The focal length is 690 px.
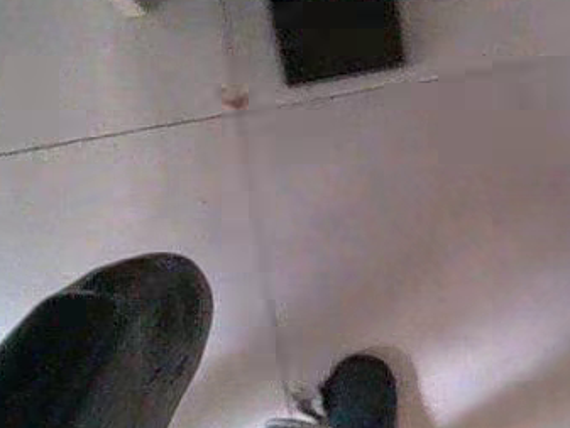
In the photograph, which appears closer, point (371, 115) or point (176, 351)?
point (176, 351)

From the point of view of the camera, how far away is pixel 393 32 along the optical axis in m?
0.62

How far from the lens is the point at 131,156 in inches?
26.58

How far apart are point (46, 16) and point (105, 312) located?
2.200ft

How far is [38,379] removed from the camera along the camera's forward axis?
68 mm

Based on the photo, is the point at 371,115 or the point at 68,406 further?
the point at 371,115

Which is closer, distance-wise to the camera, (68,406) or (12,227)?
(68,406)

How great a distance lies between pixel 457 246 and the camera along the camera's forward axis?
62.0cm

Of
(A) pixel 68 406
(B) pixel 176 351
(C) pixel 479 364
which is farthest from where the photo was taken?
(C) pixel 479 364

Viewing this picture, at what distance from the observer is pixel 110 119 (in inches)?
26.67

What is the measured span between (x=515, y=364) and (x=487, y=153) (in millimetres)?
197

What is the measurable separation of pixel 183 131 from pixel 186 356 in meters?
0.58

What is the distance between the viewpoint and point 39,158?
690 millimetres

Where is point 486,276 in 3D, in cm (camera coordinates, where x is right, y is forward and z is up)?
(18.6, 61.4, -5.8)

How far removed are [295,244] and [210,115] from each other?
0.14 metres

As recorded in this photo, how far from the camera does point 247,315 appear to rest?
0.65 m

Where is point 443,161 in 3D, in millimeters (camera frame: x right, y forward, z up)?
(148, 623, 49)

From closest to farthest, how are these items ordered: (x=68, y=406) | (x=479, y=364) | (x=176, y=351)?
(x=68, y=406), (x=176, y=351), (x=479, y=364)

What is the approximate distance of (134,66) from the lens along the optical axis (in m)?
0.67

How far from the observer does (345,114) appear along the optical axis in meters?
0.64

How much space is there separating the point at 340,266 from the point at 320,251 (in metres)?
0.02

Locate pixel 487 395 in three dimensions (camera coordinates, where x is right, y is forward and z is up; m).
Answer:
(0.187, 0.608, -0.167)

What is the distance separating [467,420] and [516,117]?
285 mm
